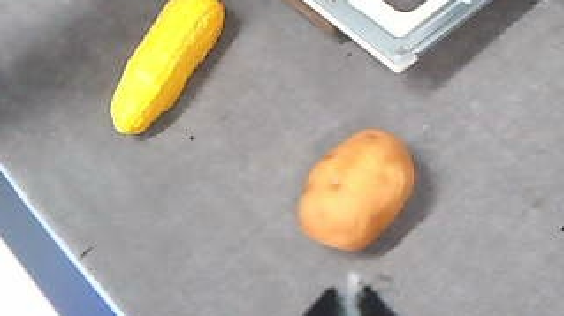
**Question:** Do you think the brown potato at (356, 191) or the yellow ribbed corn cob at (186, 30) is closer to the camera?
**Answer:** the brown potato

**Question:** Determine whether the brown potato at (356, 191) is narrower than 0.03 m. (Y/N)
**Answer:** N

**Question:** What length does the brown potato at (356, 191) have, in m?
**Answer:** 0.087 m

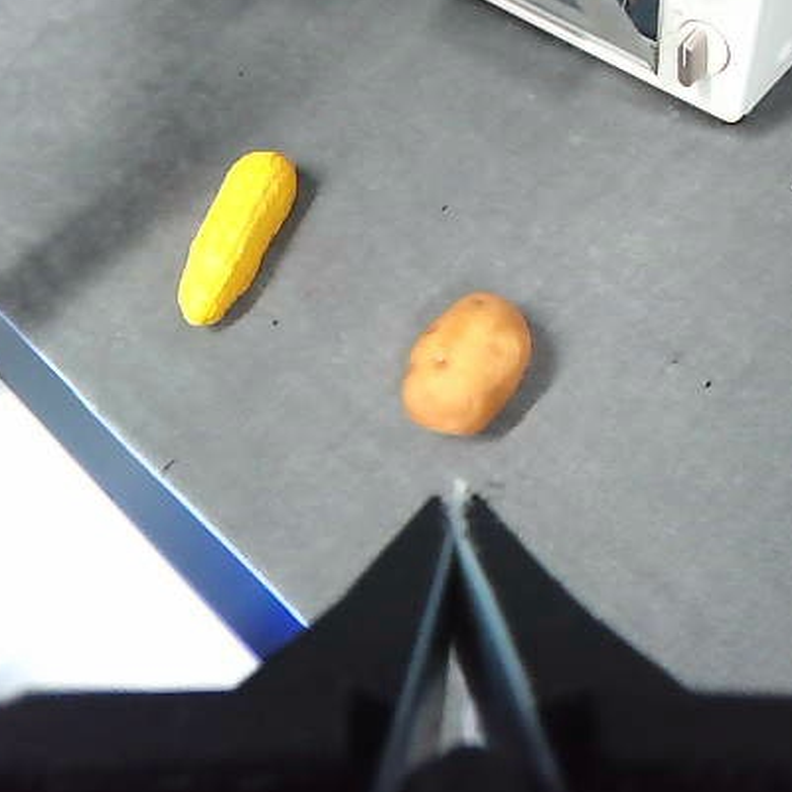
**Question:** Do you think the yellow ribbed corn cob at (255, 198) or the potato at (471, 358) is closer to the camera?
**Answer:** the potato

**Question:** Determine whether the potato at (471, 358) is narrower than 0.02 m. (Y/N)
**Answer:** N

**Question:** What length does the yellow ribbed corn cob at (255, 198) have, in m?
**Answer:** 0.131 m

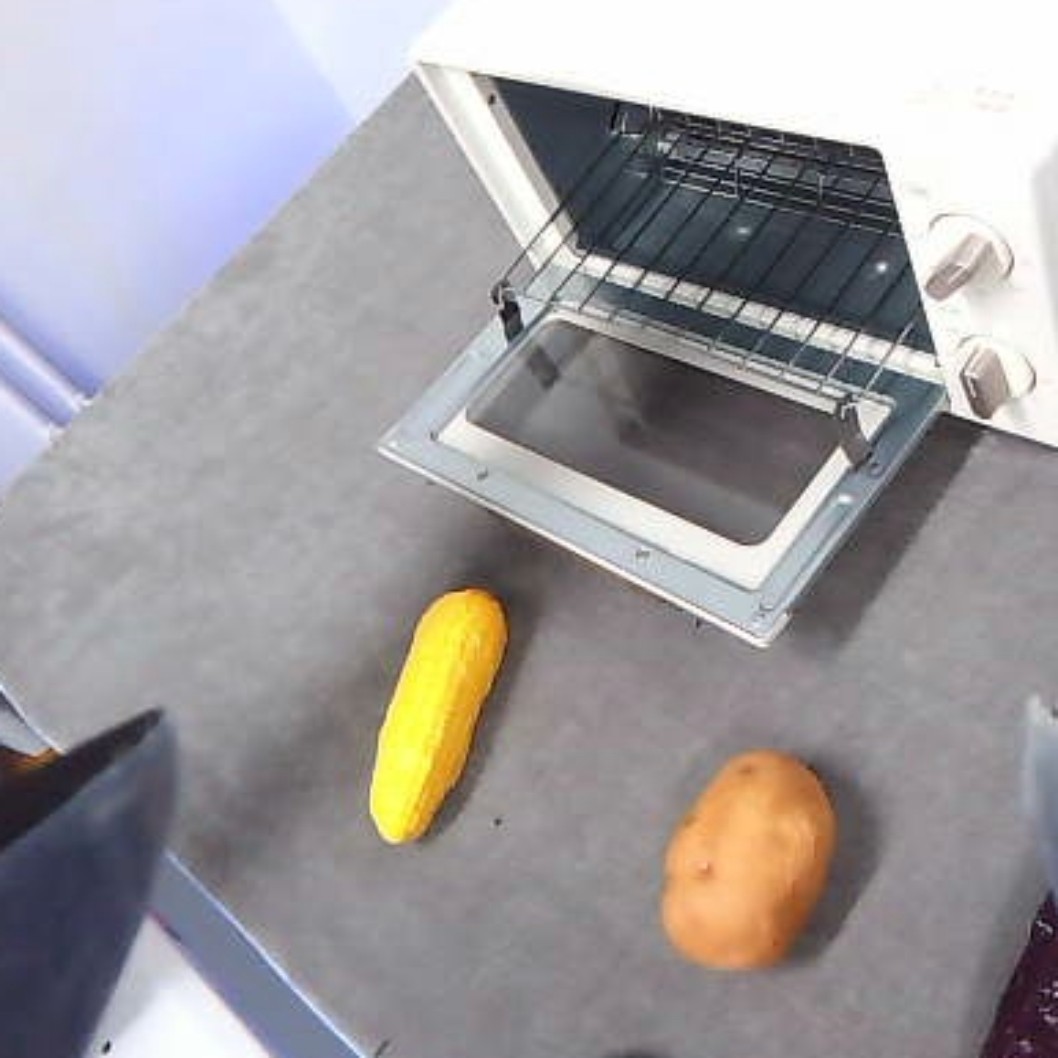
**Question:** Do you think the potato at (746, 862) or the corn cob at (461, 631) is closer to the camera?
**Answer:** the potato

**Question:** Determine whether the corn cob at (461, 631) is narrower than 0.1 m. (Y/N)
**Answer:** Y

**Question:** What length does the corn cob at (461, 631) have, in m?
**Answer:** 0.131 m

